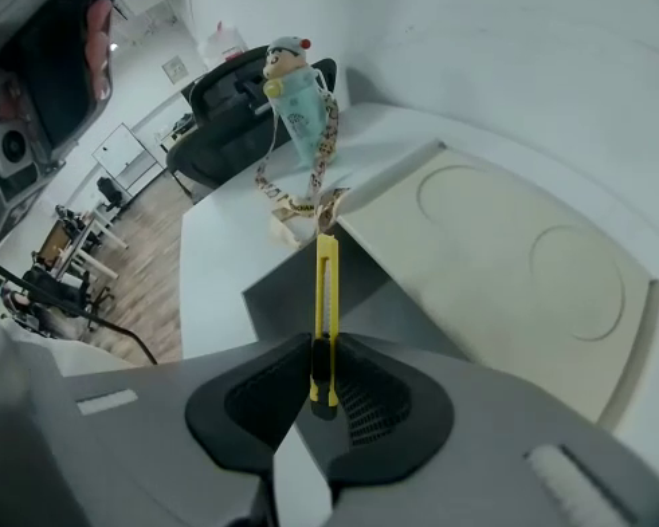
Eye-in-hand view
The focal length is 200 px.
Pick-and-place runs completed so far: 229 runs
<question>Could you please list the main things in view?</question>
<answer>There is a yellow utility knife, a light blue bottle with a character-shaped top and a patterned strap, a white desk, a cream-coloured panel, and some office chairs and desks.</answer>
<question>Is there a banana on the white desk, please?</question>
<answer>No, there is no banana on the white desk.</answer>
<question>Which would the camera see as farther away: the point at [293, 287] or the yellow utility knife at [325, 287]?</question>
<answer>The point at [293, 287] lies farther out.</answer>
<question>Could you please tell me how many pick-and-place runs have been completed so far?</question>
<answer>229 runs</answer>
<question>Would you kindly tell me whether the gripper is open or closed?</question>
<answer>The gripper is closed around a yellow utility knife.</answer>
